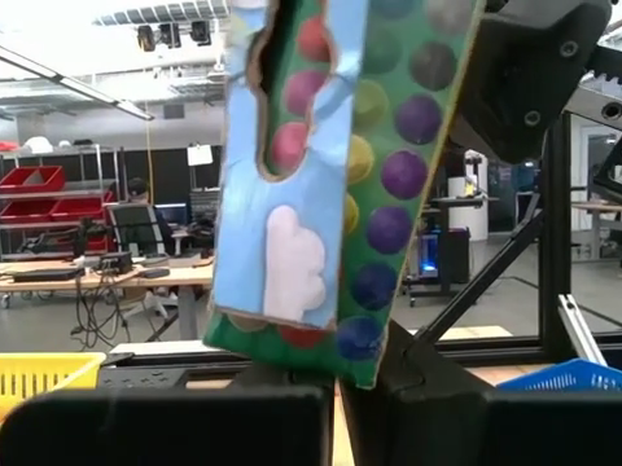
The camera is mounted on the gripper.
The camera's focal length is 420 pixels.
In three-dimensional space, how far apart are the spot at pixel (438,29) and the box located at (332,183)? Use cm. 2.9 centimeters.
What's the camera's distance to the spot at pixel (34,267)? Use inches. 86.2 inches.
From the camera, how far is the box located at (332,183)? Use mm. 65 millimeters.
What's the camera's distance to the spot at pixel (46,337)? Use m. 2.988 meters.
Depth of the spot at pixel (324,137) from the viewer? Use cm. 6.6 centimeters.
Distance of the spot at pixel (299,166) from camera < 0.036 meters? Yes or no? No.
